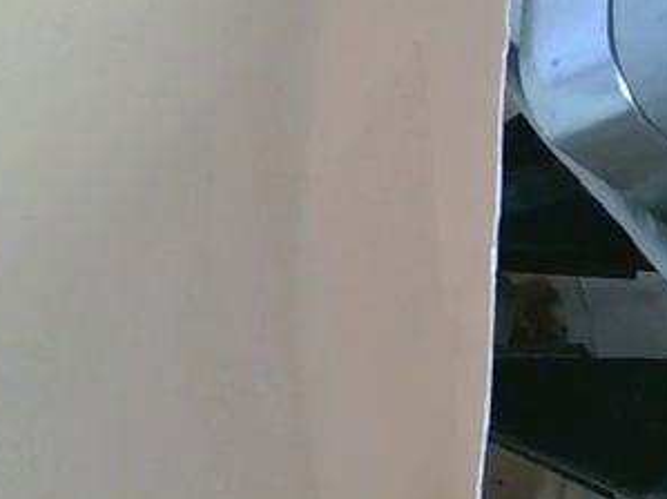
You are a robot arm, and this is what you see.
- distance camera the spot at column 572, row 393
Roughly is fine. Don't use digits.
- one hundred twenty-four millimetres
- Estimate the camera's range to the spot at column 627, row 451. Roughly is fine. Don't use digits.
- one hundred fifteen millimetres
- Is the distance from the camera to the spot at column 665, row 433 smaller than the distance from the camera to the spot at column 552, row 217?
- yes
